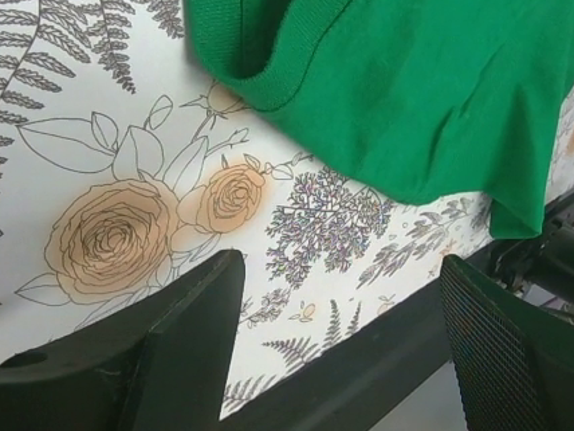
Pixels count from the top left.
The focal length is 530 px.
How far does the green t-shirt near (411, 22) lie from the point of view of this shot? [centimeters]
17.7 centimeters
How much lateral travel brings the tool tip in line with the green t-shirt near (411, 22)? [centimeters]
right 2.4 centimeters
